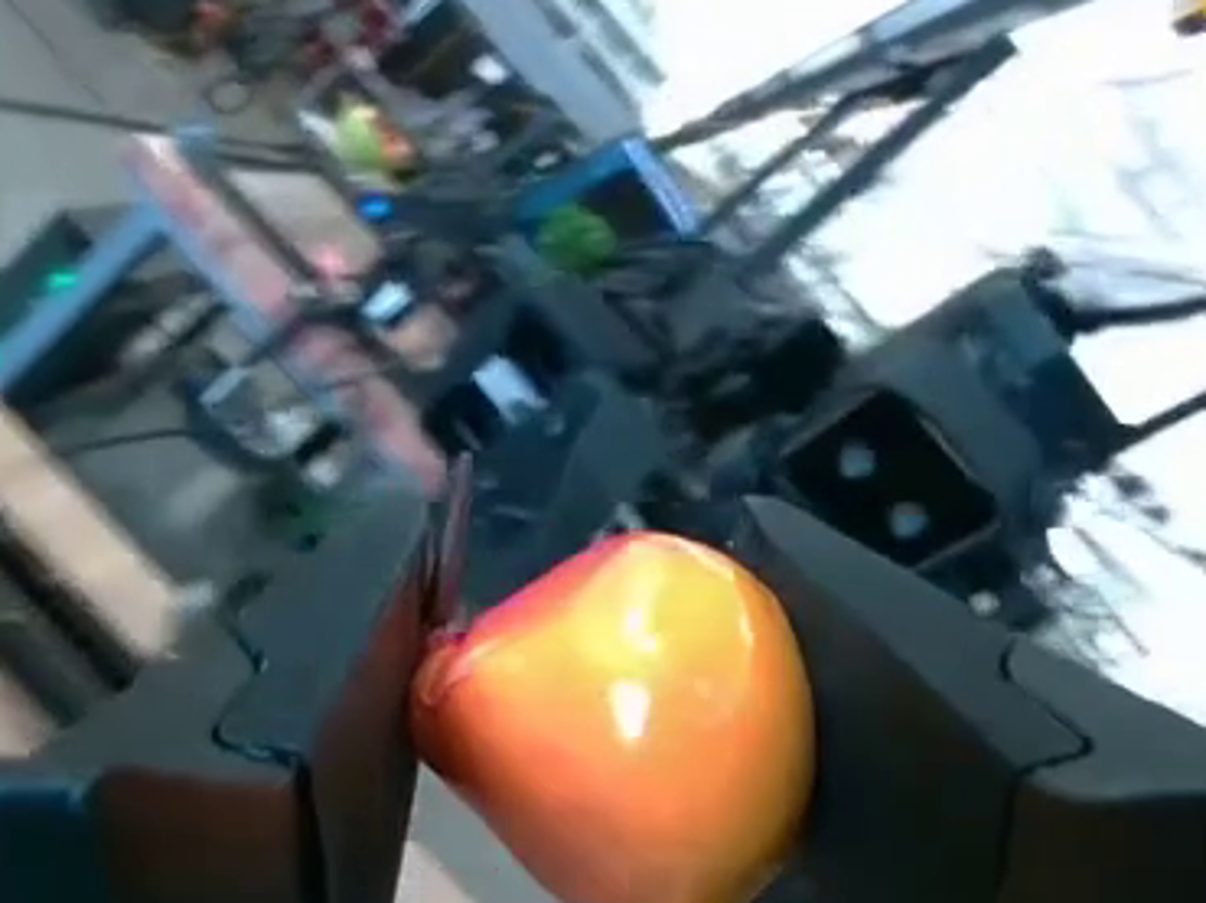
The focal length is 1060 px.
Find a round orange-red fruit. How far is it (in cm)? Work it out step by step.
Position in the image: (620, 718)
Opposite edges: (510, 847), (774, 599)
Span in pixels = sqrt((774 - 510)^2 + (847 - 599)^2) = 362 px
True span: about 2.9 cm
Depth = focal length * true span / span in pixels = 1060 * 2.9 / 362 = 8.5 cm
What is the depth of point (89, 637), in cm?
61.2
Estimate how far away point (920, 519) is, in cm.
25.4
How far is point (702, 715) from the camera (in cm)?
7.9
